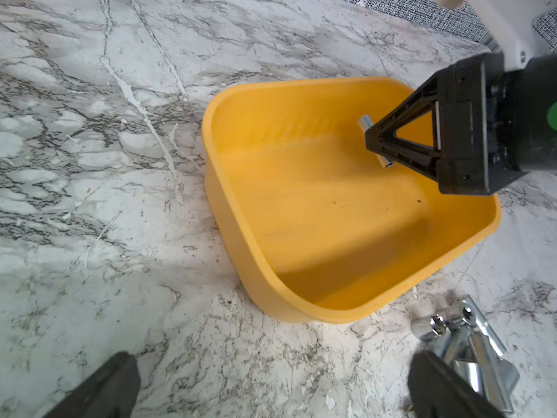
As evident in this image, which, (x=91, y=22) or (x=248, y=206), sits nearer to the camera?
(x=248, y=206)

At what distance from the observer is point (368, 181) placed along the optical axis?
0.293 m

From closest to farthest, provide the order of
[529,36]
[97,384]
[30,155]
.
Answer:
1. [97,384]
2. [529,36]
3. [30,155]

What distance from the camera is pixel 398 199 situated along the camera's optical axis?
0.298 meters

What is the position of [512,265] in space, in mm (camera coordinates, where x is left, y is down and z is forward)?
(-247, 55, 324)

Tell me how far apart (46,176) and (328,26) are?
1.258 feet

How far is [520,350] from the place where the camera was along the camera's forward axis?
273mm

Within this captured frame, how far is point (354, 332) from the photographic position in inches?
8.61

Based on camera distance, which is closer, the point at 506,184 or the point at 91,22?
the point at 506,184

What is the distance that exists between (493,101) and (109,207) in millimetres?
226

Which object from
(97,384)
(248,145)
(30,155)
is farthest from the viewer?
(248,145)

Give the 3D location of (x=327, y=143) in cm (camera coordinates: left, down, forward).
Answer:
(-4.9, -6.1, 29.4)

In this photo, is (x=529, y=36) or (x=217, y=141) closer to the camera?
(x=529, y=36)

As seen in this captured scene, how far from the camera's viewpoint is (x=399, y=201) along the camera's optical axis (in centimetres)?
29.7

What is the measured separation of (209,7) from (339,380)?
14.42 inches

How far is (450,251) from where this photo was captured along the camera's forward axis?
8.10 inches

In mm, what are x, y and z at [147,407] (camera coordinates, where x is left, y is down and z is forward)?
(68, 95, 155)

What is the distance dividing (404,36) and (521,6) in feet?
1.329

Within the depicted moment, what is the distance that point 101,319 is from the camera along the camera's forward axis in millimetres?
163

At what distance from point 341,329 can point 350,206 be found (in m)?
0.101

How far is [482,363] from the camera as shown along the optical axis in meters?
0.222

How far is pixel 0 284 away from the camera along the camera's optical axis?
15.3 cm
